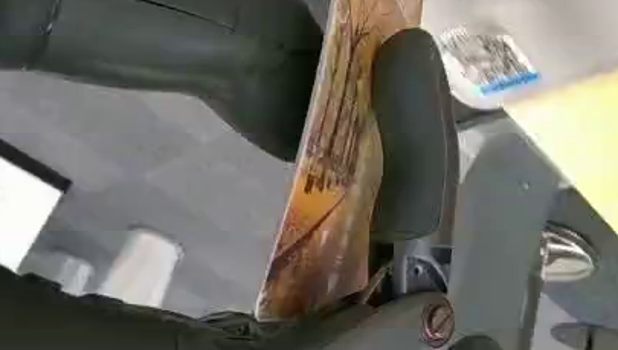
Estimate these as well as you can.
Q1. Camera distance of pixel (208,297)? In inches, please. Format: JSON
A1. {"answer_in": 137.6}

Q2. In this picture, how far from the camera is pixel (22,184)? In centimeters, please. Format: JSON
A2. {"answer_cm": 265.2}

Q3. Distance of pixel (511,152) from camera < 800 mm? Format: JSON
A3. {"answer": false}

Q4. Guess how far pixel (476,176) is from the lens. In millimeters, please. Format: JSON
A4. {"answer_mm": 1409}

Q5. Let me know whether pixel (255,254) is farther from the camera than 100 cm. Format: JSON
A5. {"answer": true}

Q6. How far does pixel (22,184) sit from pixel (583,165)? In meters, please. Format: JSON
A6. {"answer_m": 2.686}

